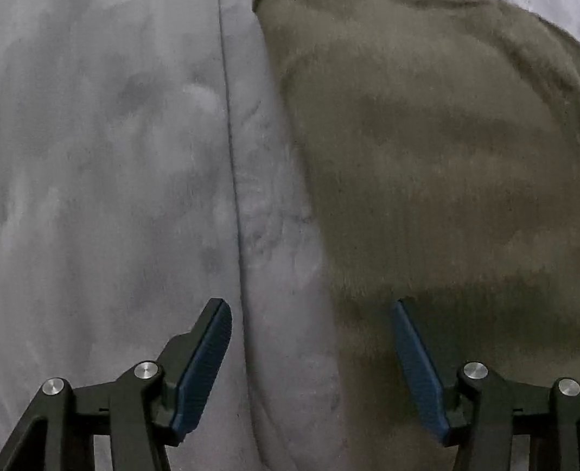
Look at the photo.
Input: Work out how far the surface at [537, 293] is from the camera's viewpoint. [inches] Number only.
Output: 4.9
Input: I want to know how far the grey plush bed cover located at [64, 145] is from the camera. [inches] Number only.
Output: 6.6
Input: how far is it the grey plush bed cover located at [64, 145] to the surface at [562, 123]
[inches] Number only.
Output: 11.7
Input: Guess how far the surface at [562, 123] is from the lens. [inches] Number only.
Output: 5.3
